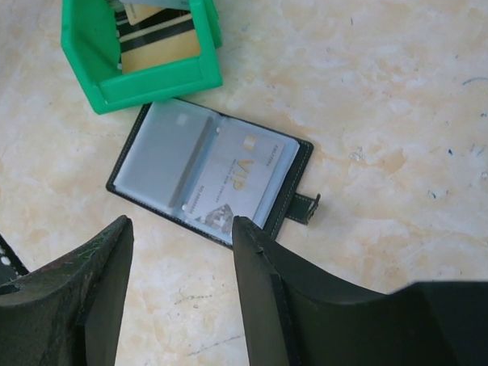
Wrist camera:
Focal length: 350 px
(1) What does the pale VIP card at <229, 188> measure across? Answer in a sentence.
Solution: To grasp the pale VIP card at <229, 188>, the gripper must open about 5.4 cm.
(2) How far are the pale VIP card at <229, 188> and the green bin at <115, 90> from each other? Answer in a sentence.
Solution: A string stretched from the pale VIP card at <229, 188> to the green bin at <115, 90> would measure 13.0 cm.
(3) What's the biggest dimension of the pale VIP card at <229, 188>? Answer in a sentence.
Solution: The maximum extent of the pale VIP card at <229, 188> is roughly 8.6 cm.
